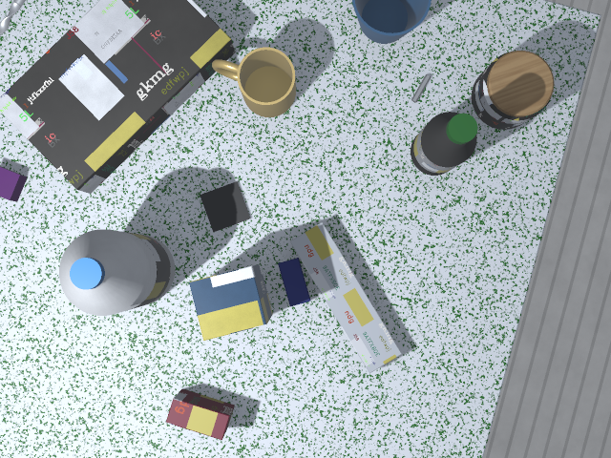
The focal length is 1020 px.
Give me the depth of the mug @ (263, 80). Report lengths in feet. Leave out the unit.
4.2
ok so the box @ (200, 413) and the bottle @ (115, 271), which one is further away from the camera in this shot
box
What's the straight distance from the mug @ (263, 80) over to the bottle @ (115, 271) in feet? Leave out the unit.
1.3
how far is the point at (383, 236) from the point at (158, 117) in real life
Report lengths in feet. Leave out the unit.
1.0
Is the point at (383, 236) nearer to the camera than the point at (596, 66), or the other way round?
point at (383, 236)
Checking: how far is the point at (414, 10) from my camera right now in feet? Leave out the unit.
4.0
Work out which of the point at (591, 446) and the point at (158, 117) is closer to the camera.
point at (158, 117)
